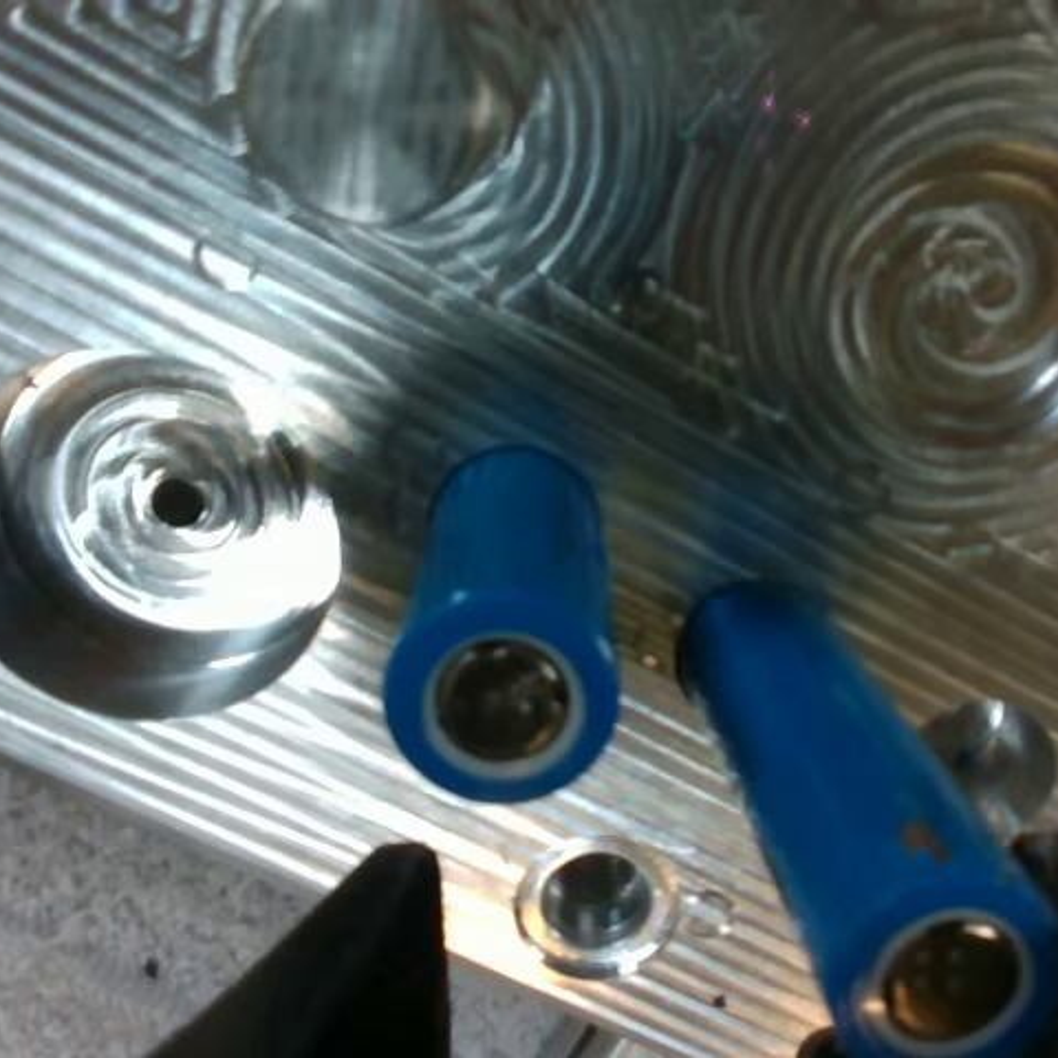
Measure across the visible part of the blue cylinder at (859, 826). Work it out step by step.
Physical span ~ 1.6 cm
Edge pixels: (771, 865), (953, 786)
Apparent span = sqrt((953 - 771)**2 + (865 - 786)**2) = 198 px
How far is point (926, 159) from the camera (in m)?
0.14
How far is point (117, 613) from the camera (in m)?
0.14
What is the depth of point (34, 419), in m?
0.14
